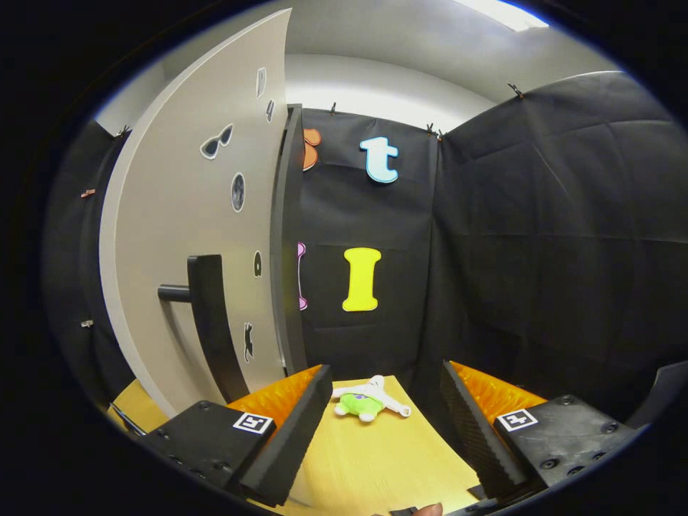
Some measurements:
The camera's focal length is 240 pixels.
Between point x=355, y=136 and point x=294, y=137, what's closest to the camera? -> point x=294, y=137
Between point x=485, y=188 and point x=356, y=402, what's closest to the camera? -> point x=356, y=402
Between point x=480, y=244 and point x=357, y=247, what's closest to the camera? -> point x=480, y=244
